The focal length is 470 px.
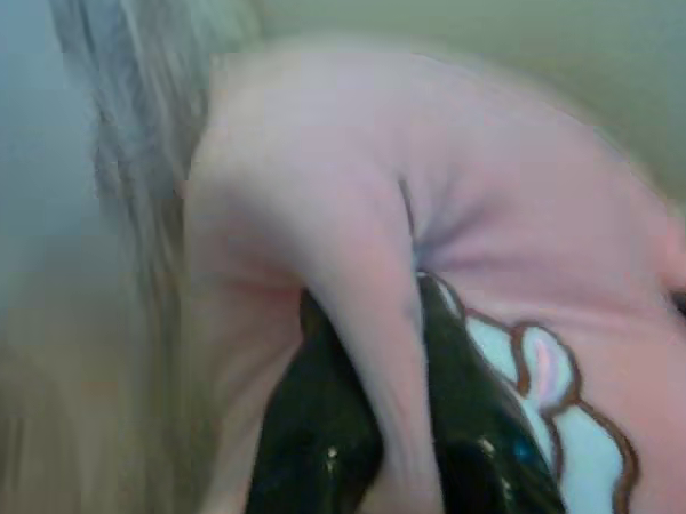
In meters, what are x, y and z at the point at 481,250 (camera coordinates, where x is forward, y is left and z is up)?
(0.110, -0.033, 0.001)

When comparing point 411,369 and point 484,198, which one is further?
point 484,198

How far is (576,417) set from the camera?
0.09m

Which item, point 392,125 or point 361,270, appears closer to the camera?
point 361,270

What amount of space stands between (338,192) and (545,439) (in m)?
0.06

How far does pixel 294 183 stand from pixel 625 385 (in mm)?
87

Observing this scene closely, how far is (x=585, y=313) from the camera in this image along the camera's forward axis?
0.377 ft

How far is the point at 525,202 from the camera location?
0.384 ft

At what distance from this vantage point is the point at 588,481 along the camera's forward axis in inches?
3.28

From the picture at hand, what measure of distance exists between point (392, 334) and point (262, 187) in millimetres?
34

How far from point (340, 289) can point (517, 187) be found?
7.0 centimetres

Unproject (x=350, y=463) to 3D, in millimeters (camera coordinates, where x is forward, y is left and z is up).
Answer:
(56, -1, -25)

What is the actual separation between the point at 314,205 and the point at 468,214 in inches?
1.88

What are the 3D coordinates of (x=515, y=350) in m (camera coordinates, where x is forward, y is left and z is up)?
(0.101, -0.037, -0.020)

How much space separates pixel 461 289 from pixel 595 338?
36 mm

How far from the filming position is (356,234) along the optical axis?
7.2 cm

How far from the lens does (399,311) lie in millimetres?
66

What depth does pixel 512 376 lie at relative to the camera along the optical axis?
0.10 meters

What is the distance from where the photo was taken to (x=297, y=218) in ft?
0.25

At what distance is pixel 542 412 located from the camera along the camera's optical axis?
9.1 centimetres

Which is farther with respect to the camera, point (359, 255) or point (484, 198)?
point (484, 198)
